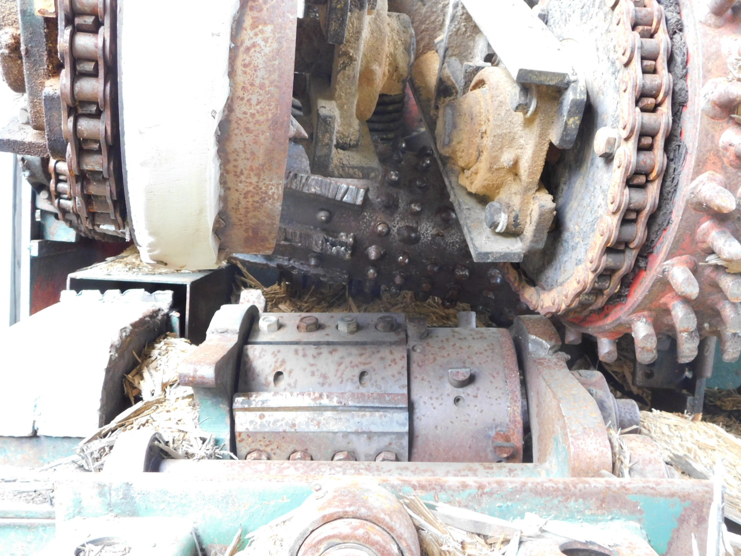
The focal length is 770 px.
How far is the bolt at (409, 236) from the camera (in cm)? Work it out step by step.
Endpoints: (397, 235), (420, 235)
Real size ~ 3.7 cm
Apparent size = 420 - 397 = 23 px
Distance = focal length * real size / apparent size = 770 * 3.7 / 23 = 123.9 cm
